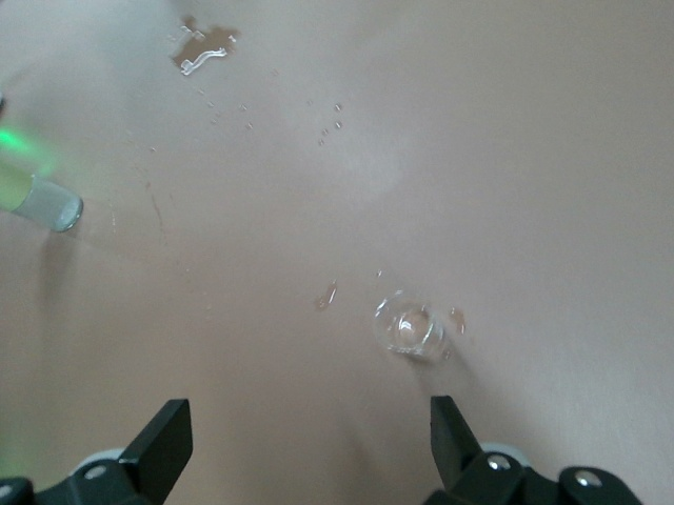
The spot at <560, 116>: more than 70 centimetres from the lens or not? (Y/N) N
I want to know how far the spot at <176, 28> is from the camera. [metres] I'd estimate 0.803 metres.
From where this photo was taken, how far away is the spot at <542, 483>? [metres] It's roughly 0.104 metres from the lens.
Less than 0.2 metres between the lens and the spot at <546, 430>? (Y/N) N
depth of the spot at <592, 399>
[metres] Maybe 0.312 metres.
